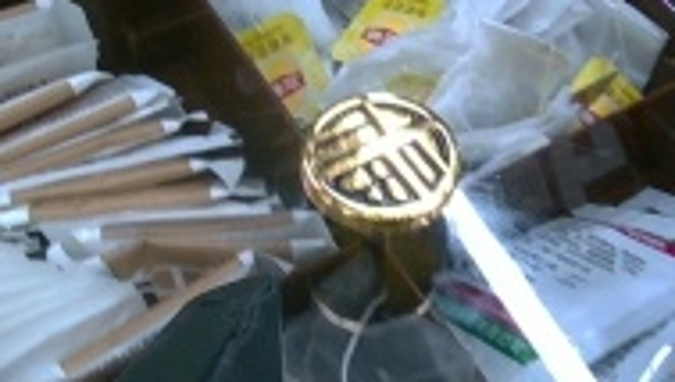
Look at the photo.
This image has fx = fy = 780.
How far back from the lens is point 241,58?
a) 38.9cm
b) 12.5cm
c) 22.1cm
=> c) 22.1cm
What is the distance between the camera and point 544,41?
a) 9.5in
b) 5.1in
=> a) 9.5in
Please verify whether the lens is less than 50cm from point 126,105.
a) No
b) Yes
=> b) Yes
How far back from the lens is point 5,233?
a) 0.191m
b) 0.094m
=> a) 0.191m
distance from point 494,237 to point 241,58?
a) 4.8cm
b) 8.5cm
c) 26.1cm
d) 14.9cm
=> b) 8.5cm
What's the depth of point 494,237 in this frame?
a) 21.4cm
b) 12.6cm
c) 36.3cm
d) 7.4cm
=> a) 21.4cm
